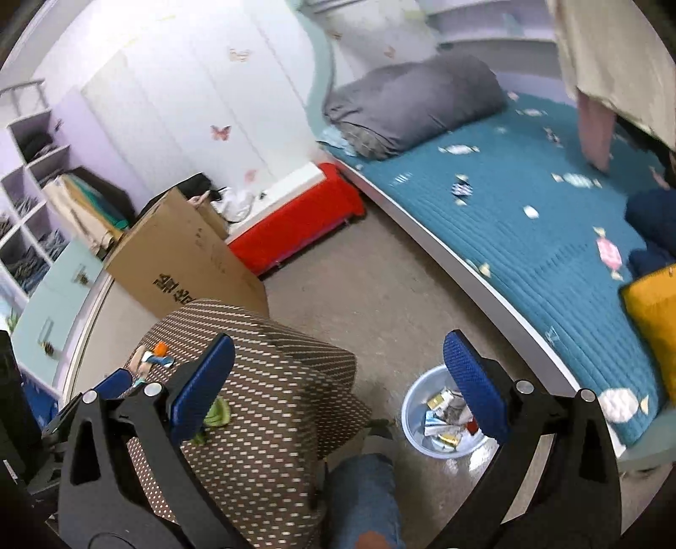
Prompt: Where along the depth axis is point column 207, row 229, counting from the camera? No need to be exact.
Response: 47 in

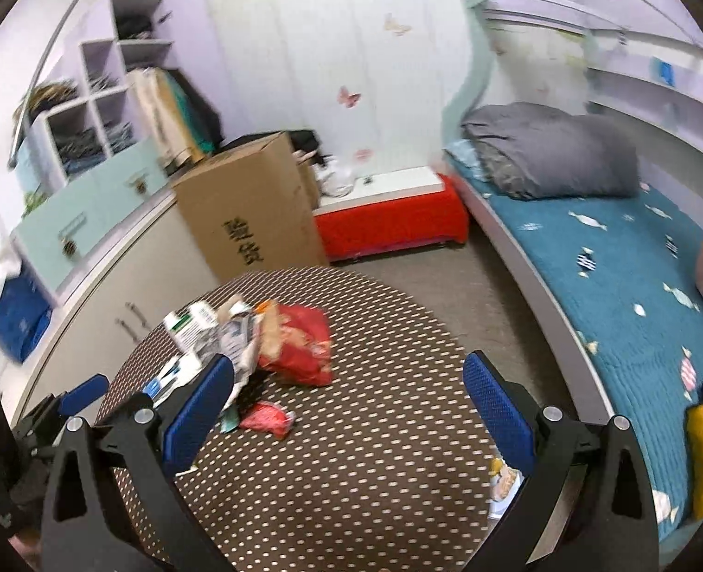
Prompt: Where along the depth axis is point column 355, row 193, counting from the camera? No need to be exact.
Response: 57 in

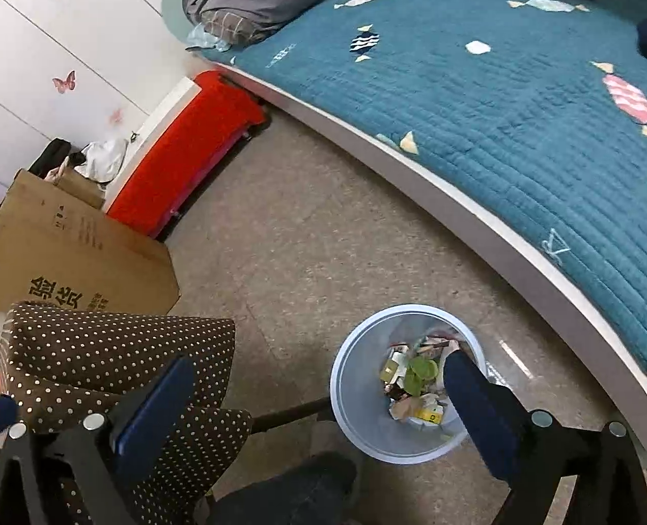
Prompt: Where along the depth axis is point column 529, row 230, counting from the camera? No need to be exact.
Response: 11 in

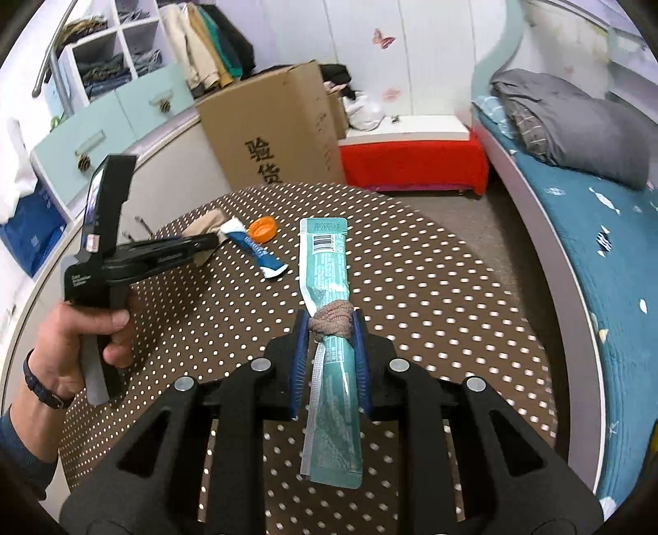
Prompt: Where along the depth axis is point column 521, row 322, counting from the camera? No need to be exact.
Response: 5 in

